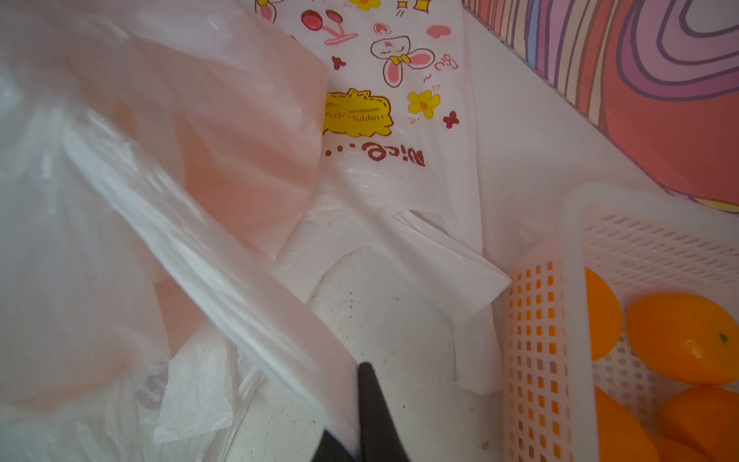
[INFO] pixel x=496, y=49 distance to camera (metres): 0.360
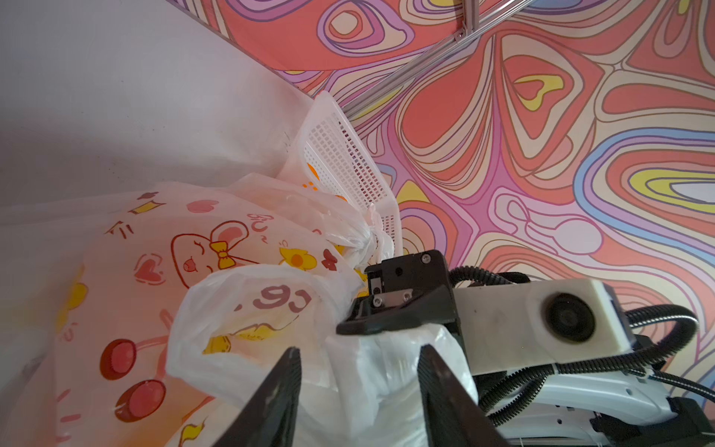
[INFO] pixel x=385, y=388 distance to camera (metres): 0.120
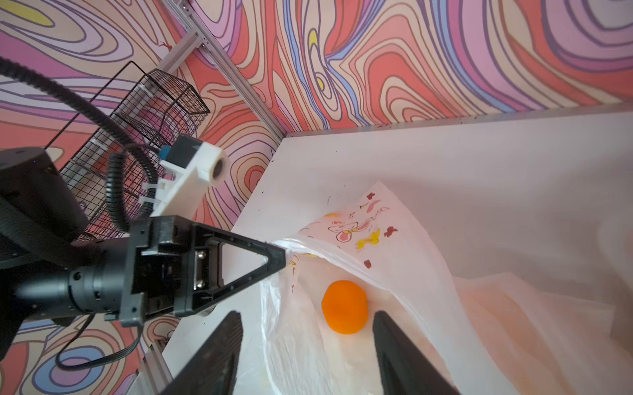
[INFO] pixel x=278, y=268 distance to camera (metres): 0.191
